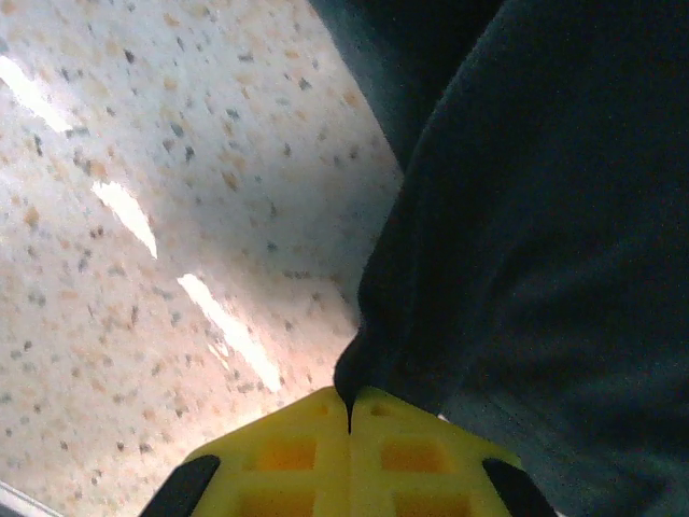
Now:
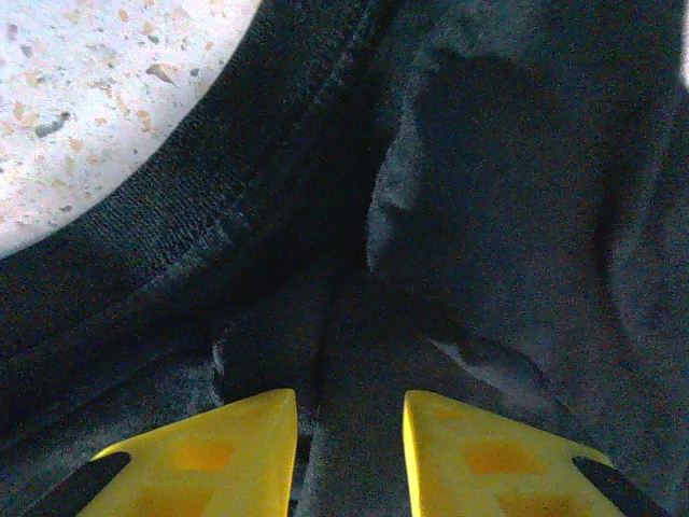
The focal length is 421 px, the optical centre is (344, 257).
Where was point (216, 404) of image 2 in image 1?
on the gripper
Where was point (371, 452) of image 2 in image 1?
out of view
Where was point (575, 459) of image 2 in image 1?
on the gripper
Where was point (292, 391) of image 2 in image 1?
on the gripper
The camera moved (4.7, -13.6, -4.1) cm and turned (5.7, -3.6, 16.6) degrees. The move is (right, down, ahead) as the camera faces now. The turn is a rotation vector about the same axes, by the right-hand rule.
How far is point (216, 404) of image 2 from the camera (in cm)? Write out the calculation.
Match in image 1: it moves with the camera, so can't triangulate
Depth ≈ 8.4 cm
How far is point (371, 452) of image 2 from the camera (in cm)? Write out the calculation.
Match in image 1: out of view, so can't triangulate
Depth ≈ 10.2 cm
